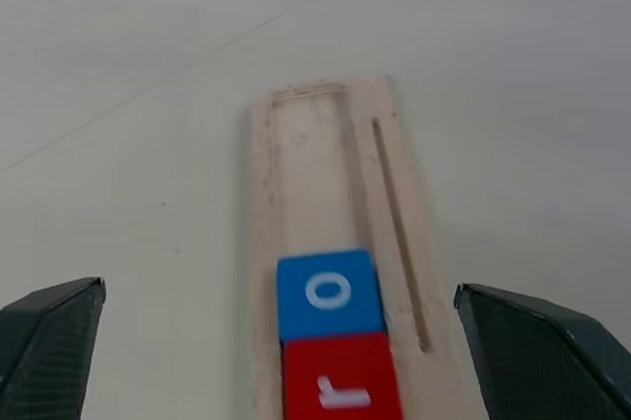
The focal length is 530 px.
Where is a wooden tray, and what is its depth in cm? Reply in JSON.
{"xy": [334, 179], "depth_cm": 23.0}
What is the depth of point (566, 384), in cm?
7.0
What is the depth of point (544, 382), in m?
0.075
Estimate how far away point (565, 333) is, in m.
0.072
